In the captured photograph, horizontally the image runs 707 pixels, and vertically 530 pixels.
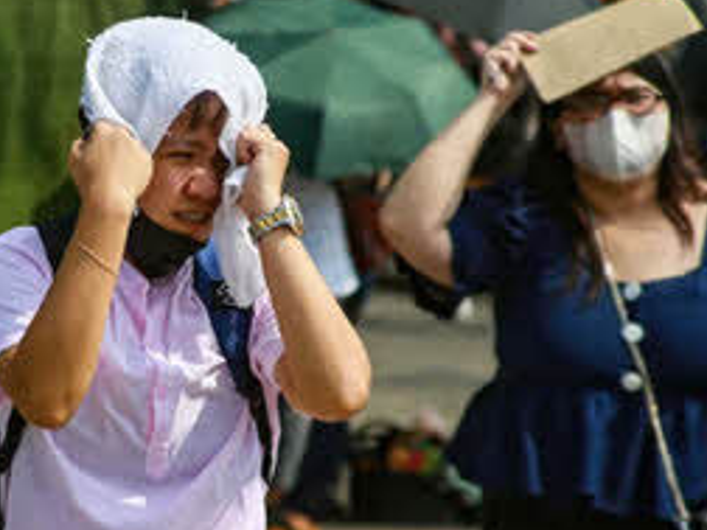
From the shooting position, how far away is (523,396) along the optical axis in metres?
9.72

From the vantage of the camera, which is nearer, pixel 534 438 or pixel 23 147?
pixel 534 438

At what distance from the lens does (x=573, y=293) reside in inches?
378

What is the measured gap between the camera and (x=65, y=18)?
654 inches

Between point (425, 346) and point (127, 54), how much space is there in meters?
26.0

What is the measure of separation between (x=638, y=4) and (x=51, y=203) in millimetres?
7242

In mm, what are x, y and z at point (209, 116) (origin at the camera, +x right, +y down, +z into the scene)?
(-183, -188, 6809)

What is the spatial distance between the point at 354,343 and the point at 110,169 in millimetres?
447

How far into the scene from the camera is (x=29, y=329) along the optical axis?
6692mm

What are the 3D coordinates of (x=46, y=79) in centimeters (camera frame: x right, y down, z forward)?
(-95, -57, 1667)

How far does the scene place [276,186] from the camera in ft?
22.1

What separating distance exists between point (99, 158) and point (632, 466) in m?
2.85

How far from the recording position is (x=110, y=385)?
692cm

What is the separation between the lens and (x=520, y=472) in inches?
375

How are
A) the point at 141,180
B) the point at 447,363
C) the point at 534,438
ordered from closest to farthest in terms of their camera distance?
the point at 141,180, the point at 534,438, the point at 447,363

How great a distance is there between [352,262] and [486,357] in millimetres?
12941

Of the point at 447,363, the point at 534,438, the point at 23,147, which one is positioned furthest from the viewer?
the point at 447,363

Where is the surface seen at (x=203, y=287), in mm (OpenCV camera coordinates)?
(-197, 29, 7078)

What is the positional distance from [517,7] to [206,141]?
13.1 metres

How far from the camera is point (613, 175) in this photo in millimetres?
9679

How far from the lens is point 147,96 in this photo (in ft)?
22.0

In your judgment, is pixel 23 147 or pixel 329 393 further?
pixel 23 147
